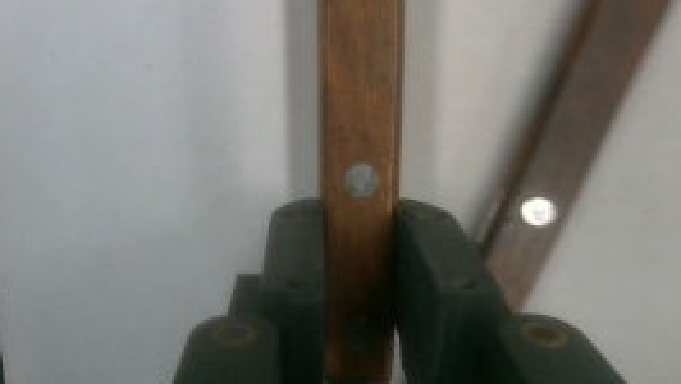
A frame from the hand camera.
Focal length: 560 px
distance from camera to the point at (x=467, y=185), in centimeters?
12.4 cm
depth of the point at (x=198, y=282)
[centimeters]
11.9 cm
The point at (x=390, y=129) and the point at (x=582, y=239): which is further from the camera?
the point at (x=582, y=239)
In this picture, how far from the camera is the point at (x=572, y=157), in centimeters?
12.1 cm
